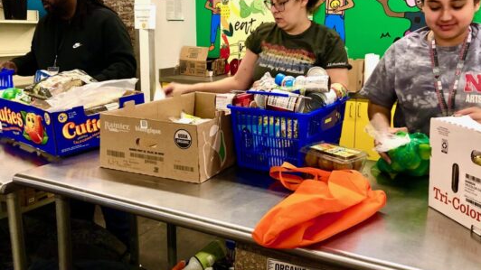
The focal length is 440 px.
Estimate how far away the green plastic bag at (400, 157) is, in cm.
135.3
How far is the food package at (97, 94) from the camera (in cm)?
174.7
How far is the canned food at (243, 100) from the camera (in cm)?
142.6
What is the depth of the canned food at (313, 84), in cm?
141.5
